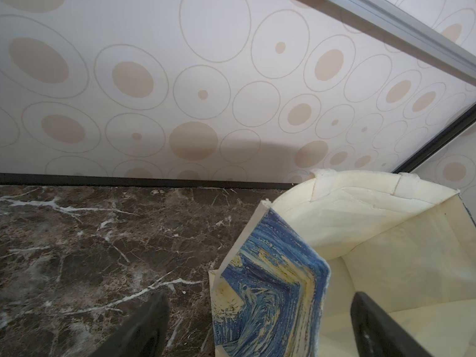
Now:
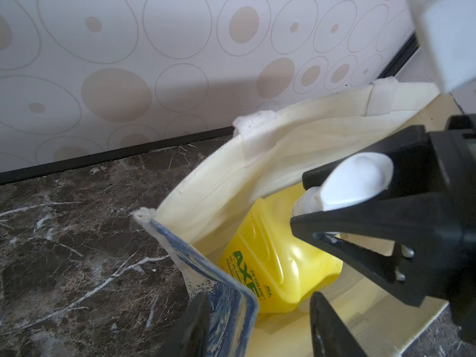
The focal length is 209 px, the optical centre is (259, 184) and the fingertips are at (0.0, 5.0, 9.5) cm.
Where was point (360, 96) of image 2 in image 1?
[392, 179]
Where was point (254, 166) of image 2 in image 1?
[313, 204]
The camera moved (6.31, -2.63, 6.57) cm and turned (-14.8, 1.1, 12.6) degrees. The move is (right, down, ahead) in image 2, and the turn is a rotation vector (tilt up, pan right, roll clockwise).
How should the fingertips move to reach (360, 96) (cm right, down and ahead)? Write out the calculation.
Same point in image 1: (392, 179)
Lens distortion: small
Without the rotation = (392, 179) rotated by (14.8, -1.1, -12.6) degrees = (384, 94)
Shift in x = 384 - 360 = 24 px
Pixels from centre = 384 - 259 = 125 px
Depth = (focal length * move right - pixels from centre * move ahead) / shift = (209 * 6.31 - 125 * 6.57) / 24 = (1318.79 - 821.25) / 24 = 497.54 / 24 = 20.7 cm
Right of the camera ≈ 10.1 cm
Down from the camera ≈ -8.2 cm
From the fingertips = (right, down, depth) - fingertips = (10.1, -8.2, 20.7) - (0.0, 5.0, 9.5) = (10.1, -13.2, 11.2) cm
Would closing now pinch that exact spot? no
